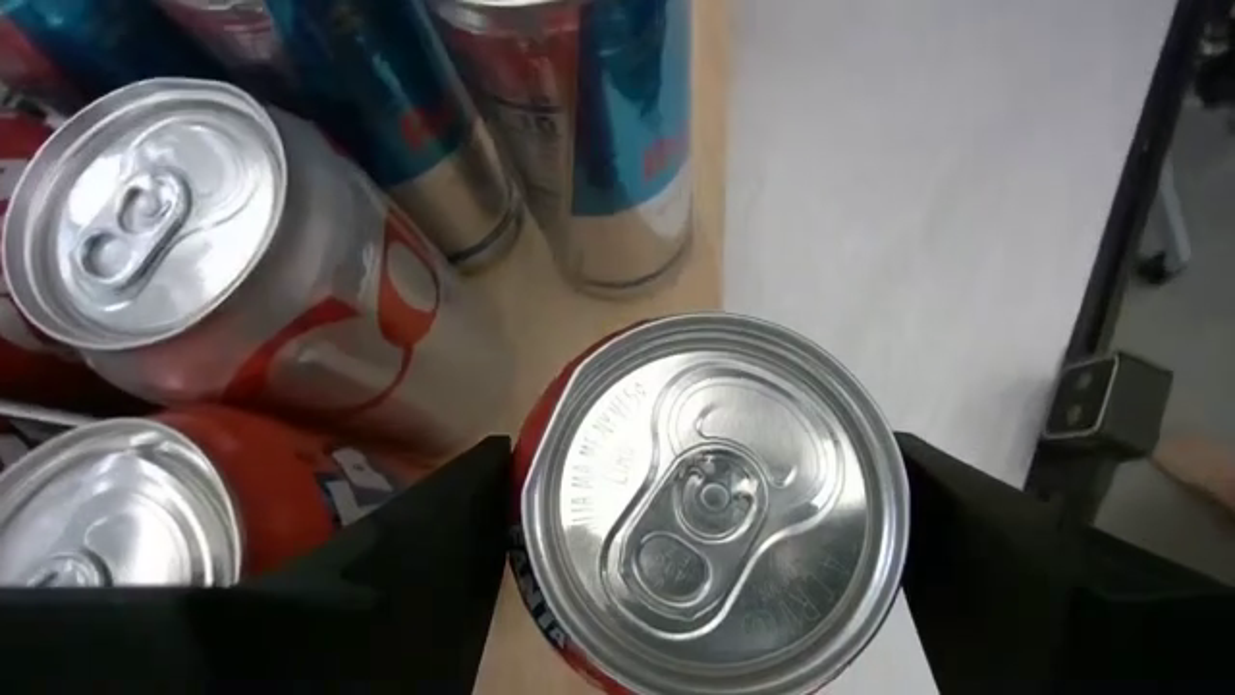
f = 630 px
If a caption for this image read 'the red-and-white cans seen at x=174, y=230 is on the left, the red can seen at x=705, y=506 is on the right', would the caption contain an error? No
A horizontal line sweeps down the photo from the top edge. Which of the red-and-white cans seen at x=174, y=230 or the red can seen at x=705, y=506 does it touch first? The red-and-white cans
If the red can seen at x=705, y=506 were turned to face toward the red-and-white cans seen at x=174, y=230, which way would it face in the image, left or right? Left
